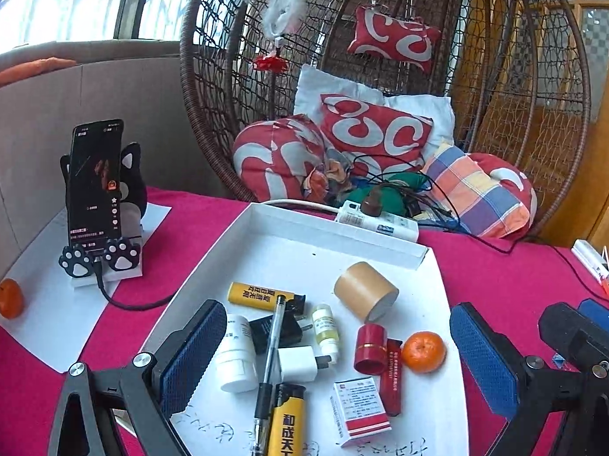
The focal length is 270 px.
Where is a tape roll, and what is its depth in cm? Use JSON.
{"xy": [365, 291], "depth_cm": 25.1}
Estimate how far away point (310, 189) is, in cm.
46.8
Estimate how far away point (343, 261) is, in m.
0.350
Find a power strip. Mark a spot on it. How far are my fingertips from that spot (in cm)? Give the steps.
Where the fingertips would meet: pixel (336, 301), depth: about 13.1 cm
Power strip: pixel (376, 220), depth: about 40.0 cm
Forward = object depth - fingertip depth = 40.0 - 13.1 = 26.9 cm
Right of the fingertips: about 5.9 cm
Down from the fingertips: about -5.0 cm
Total distance = sqrt(forward^2 + right^2 + down^2) = sqrt(26.9^2 + 5.9^2 + (-5.0)^2) = 28.0 cm
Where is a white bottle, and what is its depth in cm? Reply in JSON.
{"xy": [236, 354], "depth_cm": 17.7}
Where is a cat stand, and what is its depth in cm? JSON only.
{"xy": [133, 191], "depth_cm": 26.8}
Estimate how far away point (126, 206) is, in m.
0.260
